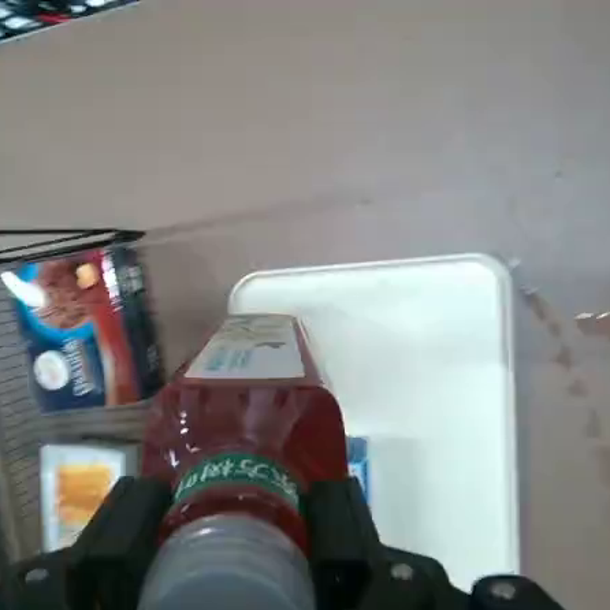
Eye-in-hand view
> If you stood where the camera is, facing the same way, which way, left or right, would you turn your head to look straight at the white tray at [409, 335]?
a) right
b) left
a
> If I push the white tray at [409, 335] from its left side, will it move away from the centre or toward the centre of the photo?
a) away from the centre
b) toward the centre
a
